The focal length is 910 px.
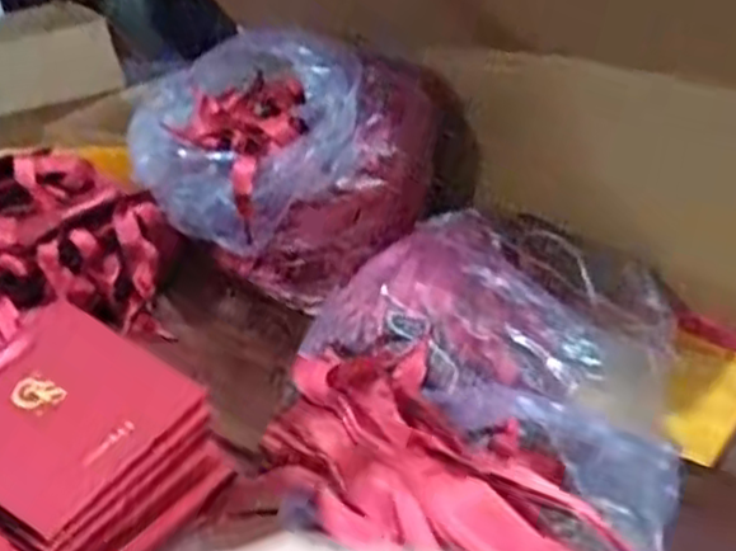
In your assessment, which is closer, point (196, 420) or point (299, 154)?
point (196, 420)

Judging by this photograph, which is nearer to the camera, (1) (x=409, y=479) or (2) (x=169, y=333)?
(1) (x=409, y=479)

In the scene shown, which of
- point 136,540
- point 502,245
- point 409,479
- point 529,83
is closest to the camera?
point 409,479

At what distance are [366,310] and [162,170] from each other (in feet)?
0.898

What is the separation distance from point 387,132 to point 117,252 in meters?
0.276

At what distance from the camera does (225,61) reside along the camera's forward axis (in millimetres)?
1000

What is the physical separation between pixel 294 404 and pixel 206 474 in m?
0.078

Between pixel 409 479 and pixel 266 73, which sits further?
pixel 266 73

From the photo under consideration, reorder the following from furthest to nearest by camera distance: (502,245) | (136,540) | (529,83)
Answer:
(529,83) > (502,245) > (136,540)

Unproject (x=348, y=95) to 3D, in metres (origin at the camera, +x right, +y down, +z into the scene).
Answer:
(-0.017, -0.165, 0.836)

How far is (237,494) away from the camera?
24.94 inches

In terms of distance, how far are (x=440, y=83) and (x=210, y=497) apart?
503 millimetres

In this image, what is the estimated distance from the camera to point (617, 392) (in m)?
0.649

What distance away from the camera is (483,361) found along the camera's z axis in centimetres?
65.3

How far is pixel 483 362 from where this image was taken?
65.3cm

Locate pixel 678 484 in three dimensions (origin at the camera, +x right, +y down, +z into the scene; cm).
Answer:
(20.2, 13.6, 59.8)

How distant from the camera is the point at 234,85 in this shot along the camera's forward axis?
1.008 metres

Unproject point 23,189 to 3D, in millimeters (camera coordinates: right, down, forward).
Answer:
(-338, -84, 896)

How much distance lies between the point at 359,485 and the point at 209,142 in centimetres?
40.5

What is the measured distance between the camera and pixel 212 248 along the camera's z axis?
34.59 inches

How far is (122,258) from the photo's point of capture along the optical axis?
860mm

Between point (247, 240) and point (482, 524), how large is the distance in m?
0.408

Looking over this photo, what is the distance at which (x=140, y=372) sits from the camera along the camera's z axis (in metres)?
0.641
